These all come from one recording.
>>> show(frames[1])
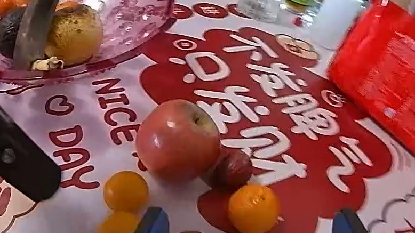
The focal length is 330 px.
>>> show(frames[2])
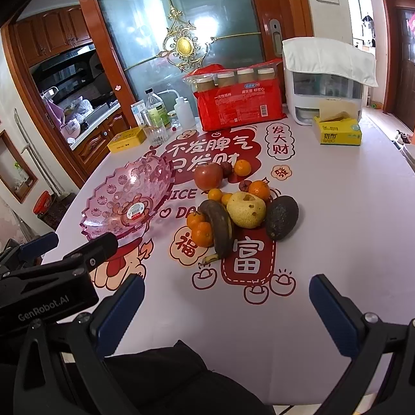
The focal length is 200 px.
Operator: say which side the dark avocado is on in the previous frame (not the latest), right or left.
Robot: left
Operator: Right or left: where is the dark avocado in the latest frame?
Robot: right
